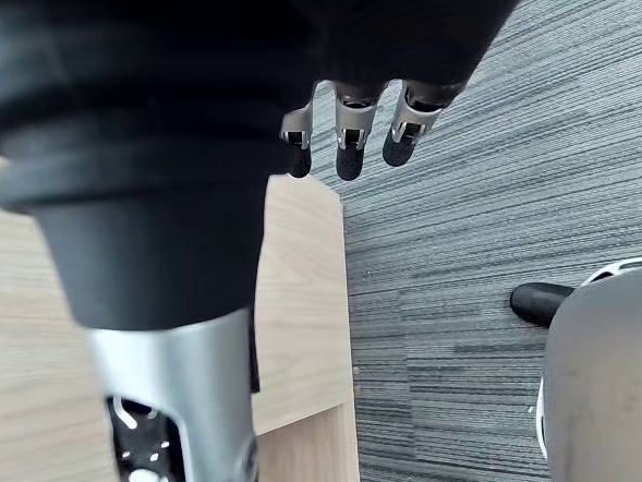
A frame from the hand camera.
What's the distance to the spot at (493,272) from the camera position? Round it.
Roughly 23 inches
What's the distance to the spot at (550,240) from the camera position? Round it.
Roughly 22 inches
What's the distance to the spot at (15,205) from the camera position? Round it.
Roughly 2 inches
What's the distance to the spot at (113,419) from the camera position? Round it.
Roughly 2 inches
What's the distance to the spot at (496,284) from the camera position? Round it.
Roughly 23 inches
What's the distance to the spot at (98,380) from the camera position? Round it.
Roughly 11 inches
